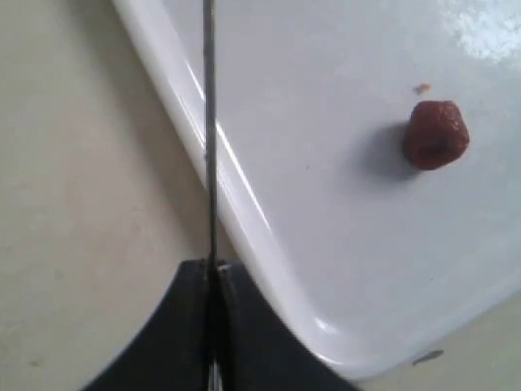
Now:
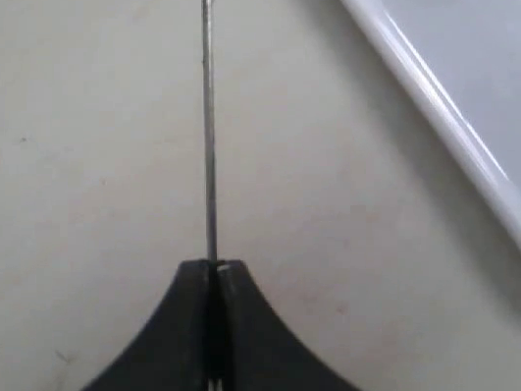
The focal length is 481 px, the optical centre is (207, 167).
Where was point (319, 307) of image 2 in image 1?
[5, 360]
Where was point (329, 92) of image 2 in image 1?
[66, 77]
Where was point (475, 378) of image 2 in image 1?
out of view
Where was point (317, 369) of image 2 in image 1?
on the gripper
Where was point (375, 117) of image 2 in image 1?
[120, 117]
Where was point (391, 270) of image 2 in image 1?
[109, 315]
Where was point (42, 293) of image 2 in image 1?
out of view
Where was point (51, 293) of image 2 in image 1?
out of view
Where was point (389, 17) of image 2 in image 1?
out of view
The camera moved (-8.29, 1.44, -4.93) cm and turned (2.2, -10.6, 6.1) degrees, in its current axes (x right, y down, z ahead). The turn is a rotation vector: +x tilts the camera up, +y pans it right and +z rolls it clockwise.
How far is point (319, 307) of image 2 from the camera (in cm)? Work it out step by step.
In image 1: (5, 360)
Lens distortion: small
Without the rotation = (5, 360) rotated by (-2.2, 10.6, -6.1) degrees = (122, 386)
Shift in x = 122 - 319 = -197 px
Pixels from centre = 122 - 207 = -85 px
Depth = (focal length * move right - pixels from centre * move ahead) / shift = (481 * (-8.29) - (-85) * (-4.93)) / (-197) = (-3987.49 - 419.05) / (-197) = -4406.54 / (-197) = 22.4 cm
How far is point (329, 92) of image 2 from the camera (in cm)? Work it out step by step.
In image 1: (66, 77)
Lens distortion: small
Without the rotation = (66, 77) rotated by (-2.2, 10.6, -6.1) degrees = (152, 109)
Shift in x = 152 - 329 = -177 px
Pixels from centre = 152 - 207 = -55 px
Depth = (focal length * move right - pixels from centre * move ahead) / shift = (481 * (-8.29) - (-55) * (-4.93)) / (-177) = (-3987.49 - 271.15) / (-177) = -4258.64 / (-177) = 24.1 cm
